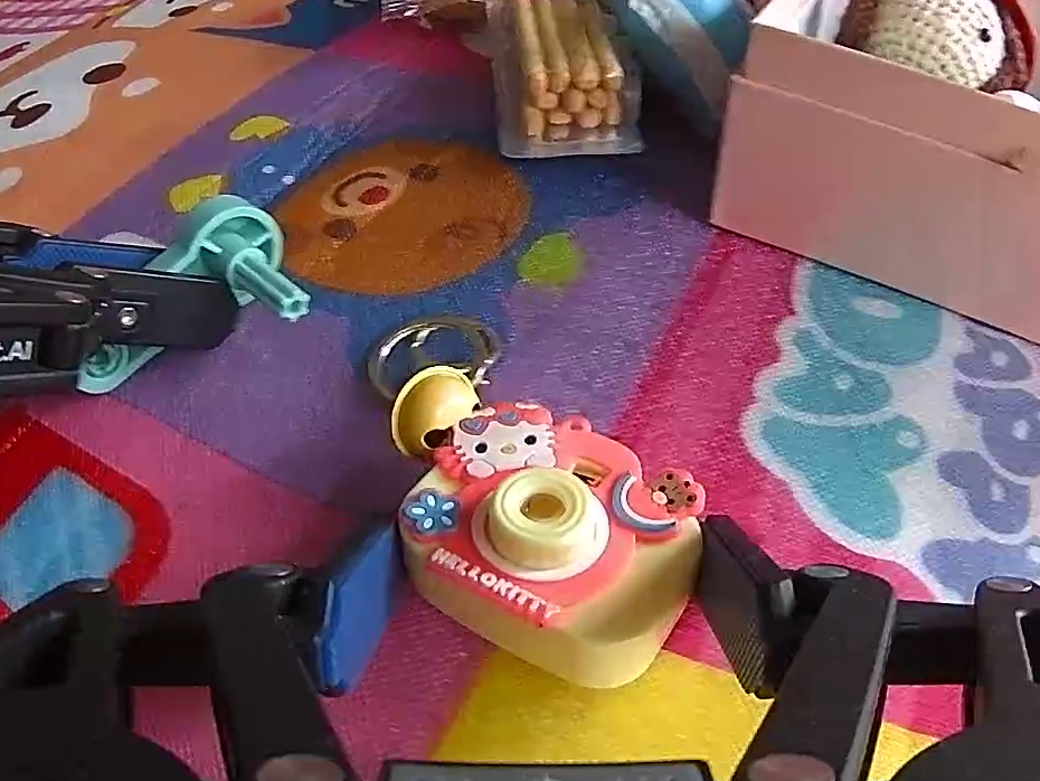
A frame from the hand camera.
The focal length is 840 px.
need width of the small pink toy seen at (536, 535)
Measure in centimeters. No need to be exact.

5cm

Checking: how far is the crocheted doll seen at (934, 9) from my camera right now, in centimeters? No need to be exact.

26cm

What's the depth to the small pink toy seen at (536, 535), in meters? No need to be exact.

0.12m

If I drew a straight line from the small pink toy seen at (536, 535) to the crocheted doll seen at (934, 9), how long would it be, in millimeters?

249mm

